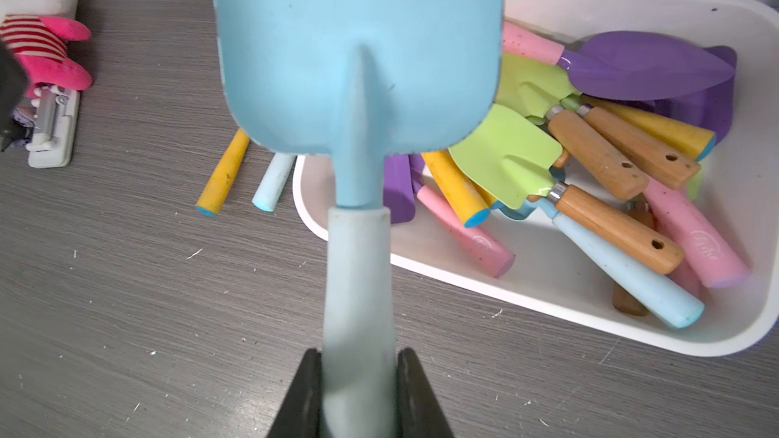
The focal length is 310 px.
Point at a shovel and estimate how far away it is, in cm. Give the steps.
Location: (627, 65)
Edge pixels: (615, 98), (620, 31)
Span in pixels = √((620 - 615)² + (98 - 31)²) = 67 px
Physical span ≈ 5.7 cm
Distance from the camera = focal length × physical span / span in pixels = 310 × 5.7 / 67 = 26.4 cm
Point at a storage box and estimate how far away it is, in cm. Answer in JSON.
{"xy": [555, 1], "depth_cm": 27.6}
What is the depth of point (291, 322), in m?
0.34
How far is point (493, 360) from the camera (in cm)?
29.1
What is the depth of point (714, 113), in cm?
25.6
